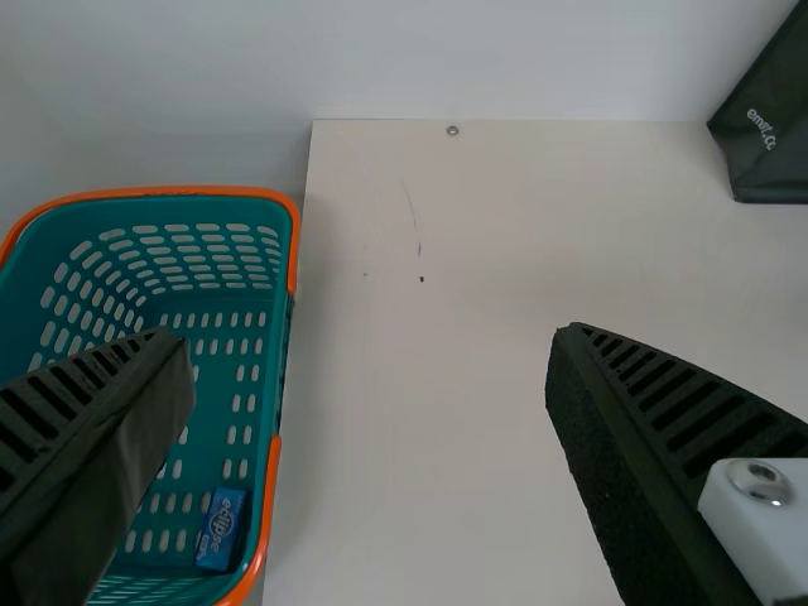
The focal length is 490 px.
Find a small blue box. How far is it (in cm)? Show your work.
Pixel: (221, 528)
Endpoints: (203, 524), (238, 533)
Span in the image = sqrt((238 - 203)^2 + (533 - 524)^2) = 36 px
Actual span ≈ 3.9 cm
Distance = focal length * actual span / span in the image = 490 * 3.9 / 36 = 53.1 cm
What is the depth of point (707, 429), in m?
0.08
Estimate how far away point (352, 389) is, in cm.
44.9
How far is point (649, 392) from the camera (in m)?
0.09
